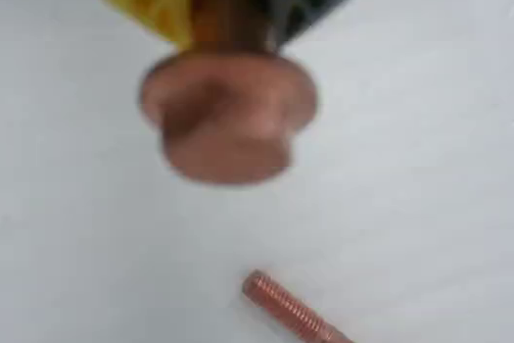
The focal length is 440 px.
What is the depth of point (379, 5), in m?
0.28
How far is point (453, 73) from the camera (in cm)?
26.2
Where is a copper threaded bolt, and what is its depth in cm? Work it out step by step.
Position in the image: (260, 287)
Edge pixels: (303, 340), (321, 317)
Size in pixels = √((321 − 303)² + (340 − 317)²) = 29 px
Actual size ≈ 1.6 cm
Distance = focal length × actual size ÷ size in pixels = 440 × 1.6 ÷ 29 = 24.3 cm
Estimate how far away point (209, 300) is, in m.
0.28
